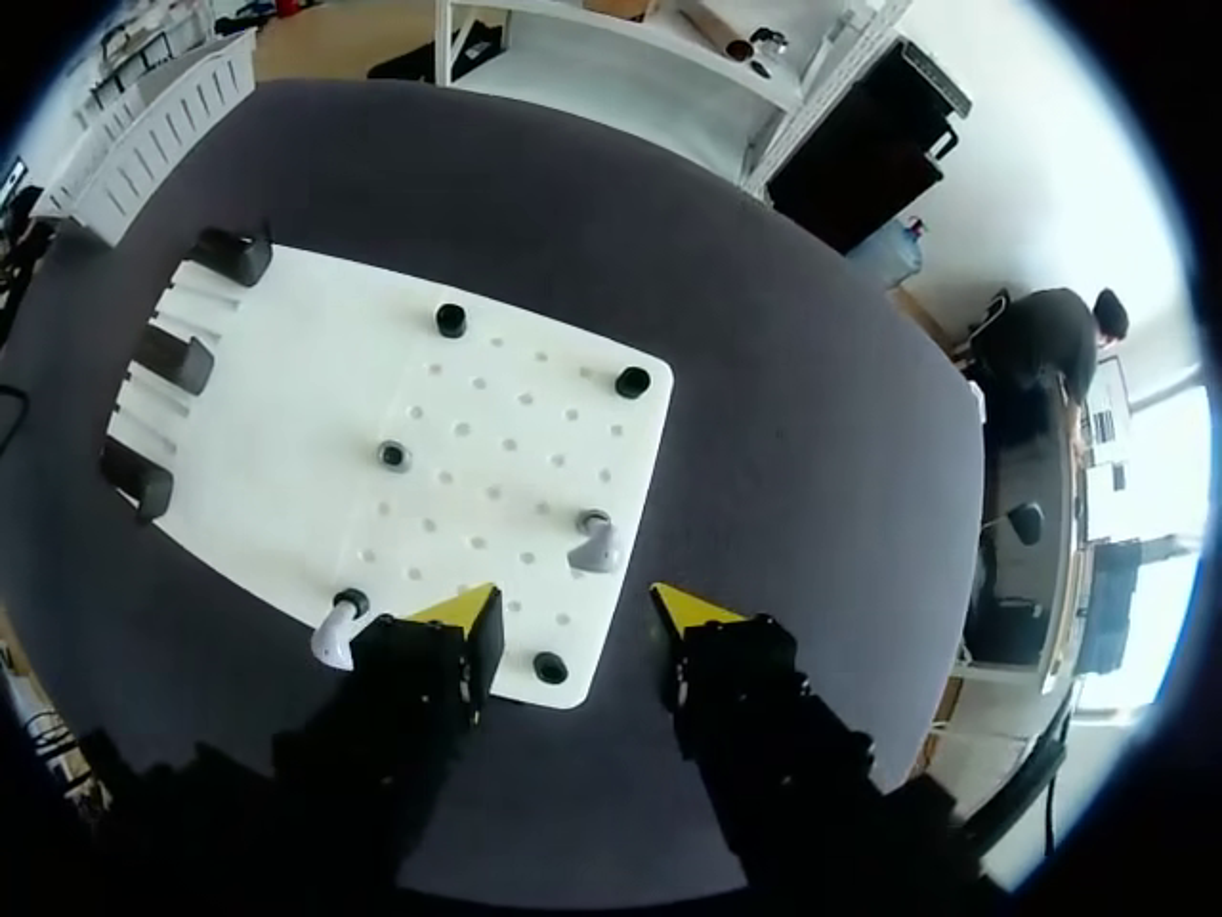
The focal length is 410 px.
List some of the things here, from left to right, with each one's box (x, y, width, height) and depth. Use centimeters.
- white pegboard: [111, 246, 561, 463]; 15.0 cm
- grey plastic hook: [309, 588, 61, 83]; 9.8 cm
- grey plastic hook: [567, 510, 55, 63]; 12.4 cm

